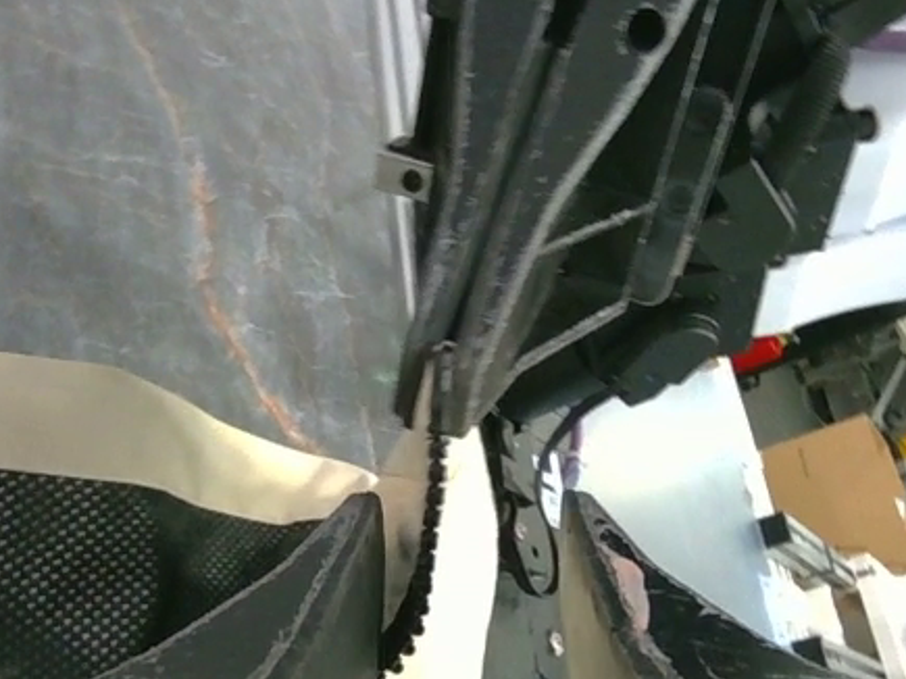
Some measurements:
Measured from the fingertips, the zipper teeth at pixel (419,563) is 13 mm away.
